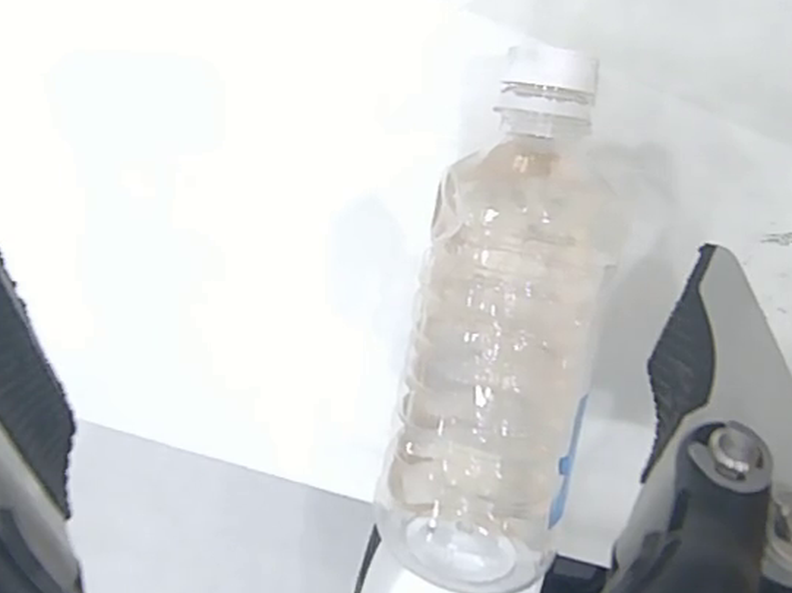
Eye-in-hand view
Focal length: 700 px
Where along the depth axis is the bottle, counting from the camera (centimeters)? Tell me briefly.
22.0 centimeters, roughly.
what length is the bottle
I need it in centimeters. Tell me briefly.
It comes to about 17.9 centimeters.
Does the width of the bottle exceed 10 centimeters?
no
